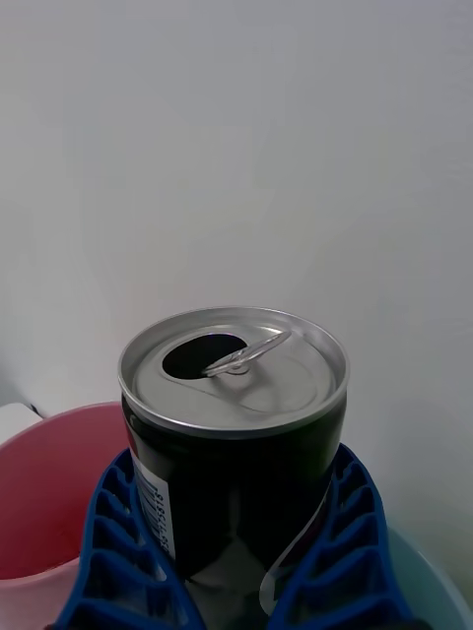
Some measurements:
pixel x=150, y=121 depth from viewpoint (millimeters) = 267
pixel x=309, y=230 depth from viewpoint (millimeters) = 225
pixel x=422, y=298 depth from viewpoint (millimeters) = 198
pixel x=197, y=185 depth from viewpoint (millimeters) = 263
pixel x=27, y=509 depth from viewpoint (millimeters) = 330
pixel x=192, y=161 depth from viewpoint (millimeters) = 258
